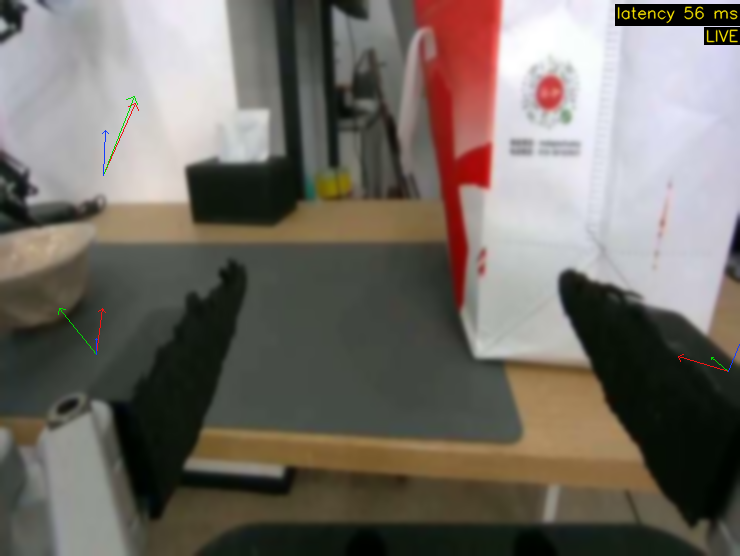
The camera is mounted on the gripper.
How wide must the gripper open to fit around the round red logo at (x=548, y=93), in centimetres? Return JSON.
{"result_cm": 2.3}
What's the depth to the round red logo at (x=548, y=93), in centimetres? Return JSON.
{"result_cm": 32.2}
